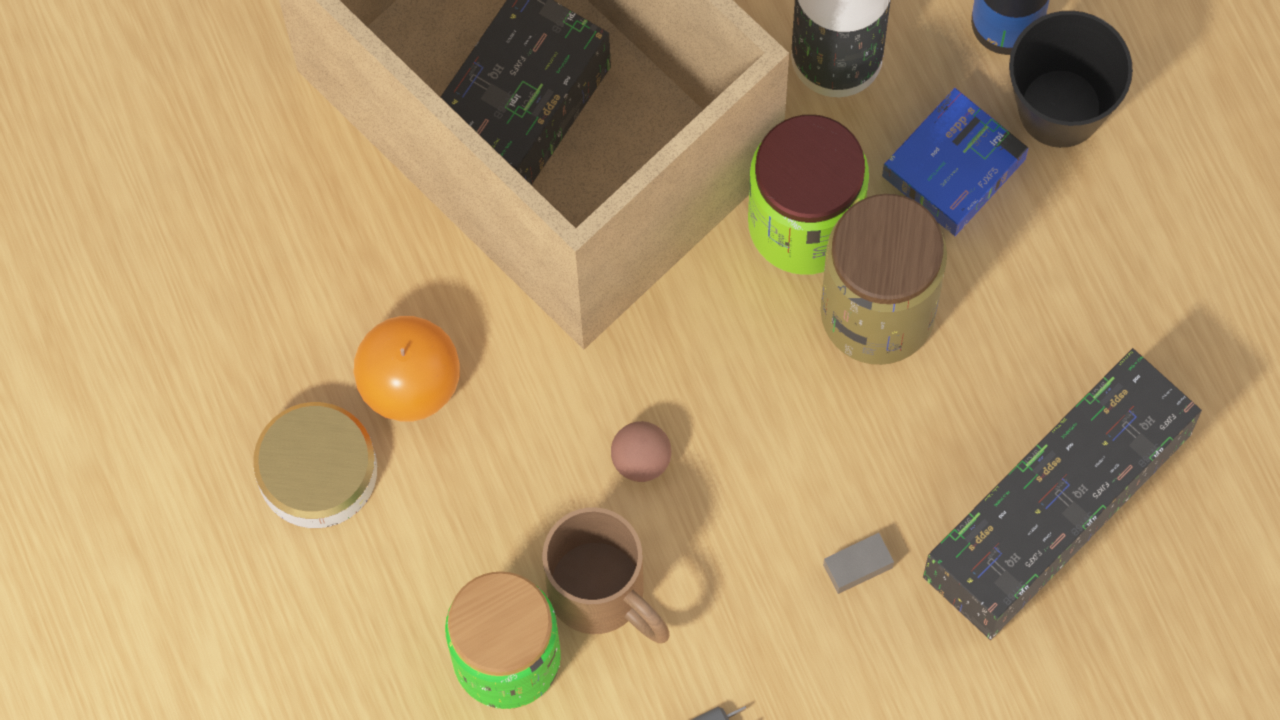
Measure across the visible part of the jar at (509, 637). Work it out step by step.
True span: about 7.3 cm
Edges: (450, 653), (556, 626)
Span in pixels = sqrt((556 - 450)^2 + (653 - 626)^2) = 109 px
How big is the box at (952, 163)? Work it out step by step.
True span: about 8.2 cm
Edges: (918, 201), (993, 119)
Span in pixels = sqrt((993 - 918)^2 + (201 - 119)^2) = 111 px
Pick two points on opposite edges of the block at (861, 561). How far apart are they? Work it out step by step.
True span: about 4.6 cm
Edges: (829, 577), (887, 549)
Span in pixels = sqrt((887 - 829)^2 + (577 - 549)^2) = 64 px
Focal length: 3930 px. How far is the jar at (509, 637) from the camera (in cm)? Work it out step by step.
Distance from the camera = focal length * true span / span in pixels = 3930 * 7.3 / 109 = 263.2 cm
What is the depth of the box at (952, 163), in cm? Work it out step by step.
Distance from the camera = focal length * true span / span in pixels = 3930 * 8.2 / 111 = 290.3 cm
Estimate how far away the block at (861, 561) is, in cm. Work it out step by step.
Distance from the camera = focal length * true span / span in pixels = 3930 * 4.6 / 64 = 282.5 cm
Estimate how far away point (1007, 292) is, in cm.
281.9
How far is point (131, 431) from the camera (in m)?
2.796
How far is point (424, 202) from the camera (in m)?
2.844
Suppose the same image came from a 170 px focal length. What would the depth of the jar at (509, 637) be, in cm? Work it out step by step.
Distance from the camera = focal length * true span / span in pixels = 170 * 7.3 / 109 = 11.4 cm
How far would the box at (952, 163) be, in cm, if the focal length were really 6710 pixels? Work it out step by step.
Distance from the camera = focal length * true span / span in pixels = 6710 * 8.2 / 111 = 495.7 cm
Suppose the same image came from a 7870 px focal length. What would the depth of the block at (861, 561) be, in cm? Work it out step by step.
Distance from the camera = focal length * true span / span in pixels = 7870 * 4.6 / 64 = 565.7 cm
